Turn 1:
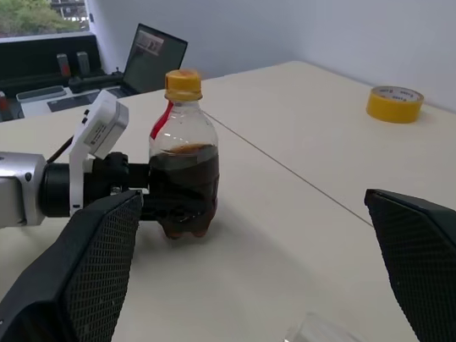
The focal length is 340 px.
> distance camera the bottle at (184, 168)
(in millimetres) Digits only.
283
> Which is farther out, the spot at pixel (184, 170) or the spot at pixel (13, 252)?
spot at pixel (13, 252)
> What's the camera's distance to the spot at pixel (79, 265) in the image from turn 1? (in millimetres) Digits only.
61
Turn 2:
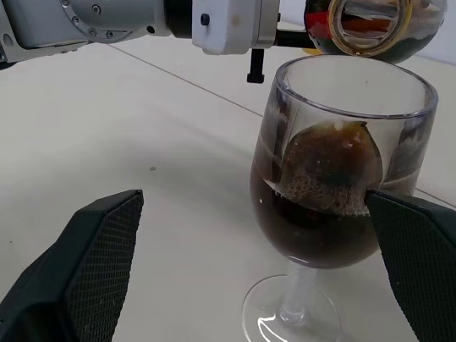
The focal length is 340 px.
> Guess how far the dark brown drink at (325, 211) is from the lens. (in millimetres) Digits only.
139
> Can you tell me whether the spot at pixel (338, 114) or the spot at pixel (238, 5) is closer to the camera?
spot at pixel (338, 114)
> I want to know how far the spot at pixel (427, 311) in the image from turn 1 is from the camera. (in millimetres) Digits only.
74
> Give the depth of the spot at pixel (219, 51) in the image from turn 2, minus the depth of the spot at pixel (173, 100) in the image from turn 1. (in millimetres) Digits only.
-101
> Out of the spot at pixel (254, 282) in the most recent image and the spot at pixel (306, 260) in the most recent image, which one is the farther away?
spot at pixel (254, 282) in the most recent image
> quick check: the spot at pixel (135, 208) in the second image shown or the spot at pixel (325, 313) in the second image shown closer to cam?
spot at pixel (135, 208) in the second image shown
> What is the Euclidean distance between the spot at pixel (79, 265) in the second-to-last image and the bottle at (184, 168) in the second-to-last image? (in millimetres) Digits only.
223
